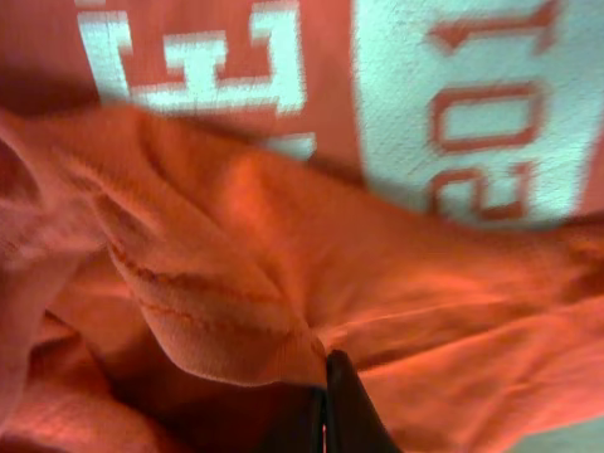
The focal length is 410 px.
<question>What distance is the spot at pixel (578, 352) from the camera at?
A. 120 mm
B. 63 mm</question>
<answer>A.</answer>
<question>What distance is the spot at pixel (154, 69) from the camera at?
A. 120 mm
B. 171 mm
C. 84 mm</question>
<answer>C.</answer>
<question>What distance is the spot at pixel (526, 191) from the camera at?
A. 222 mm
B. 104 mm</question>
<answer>B.</answer>
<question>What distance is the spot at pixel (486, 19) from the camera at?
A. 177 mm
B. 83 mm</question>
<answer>B.</answer>
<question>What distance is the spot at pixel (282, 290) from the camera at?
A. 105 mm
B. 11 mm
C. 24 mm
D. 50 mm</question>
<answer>A.</answer>
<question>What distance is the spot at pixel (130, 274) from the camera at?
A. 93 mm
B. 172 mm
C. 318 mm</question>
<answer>A.</answer>
